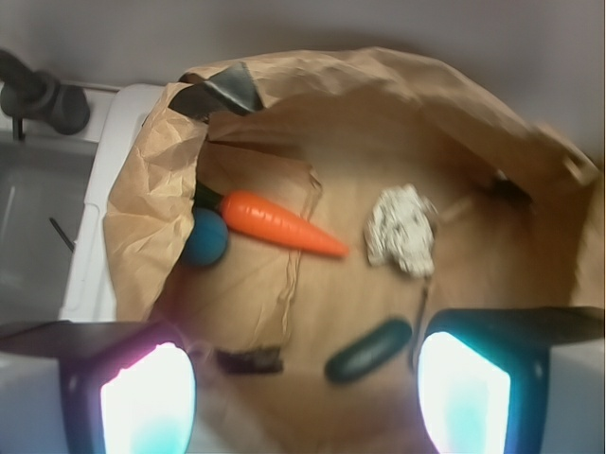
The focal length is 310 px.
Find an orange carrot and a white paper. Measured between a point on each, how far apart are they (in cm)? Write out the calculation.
Orange carrot: pixel (280, 223), depth ≈ 21.9 cm
White paper: pixel (401, 230), depth ≈ 21.4 cm
Difference across the image ≈ 8.4 cm
Depth difference = 21.9 - 21.4 = 0.5 cm
Total distance = √(difference across the image² + depth difference²) = √(8.4² + 0.5²) = 8.4 cm
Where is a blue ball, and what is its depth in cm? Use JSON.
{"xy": [205, 239], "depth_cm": 20.2}
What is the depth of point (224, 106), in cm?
13.6
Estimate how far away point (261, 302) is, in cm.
23.1
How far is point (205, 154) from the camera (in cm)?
24.3
